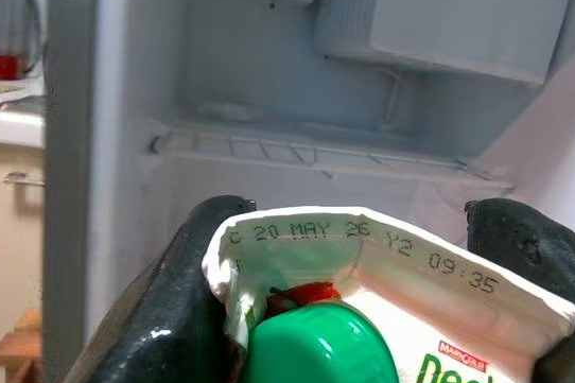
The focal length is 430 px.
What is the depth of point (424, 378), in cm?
6.4
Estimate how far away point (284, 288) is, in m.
0.073
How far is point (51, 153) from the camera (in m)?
0.226
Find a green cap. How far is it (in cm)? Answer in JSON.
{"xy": [320, 369], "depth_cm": 5.9}
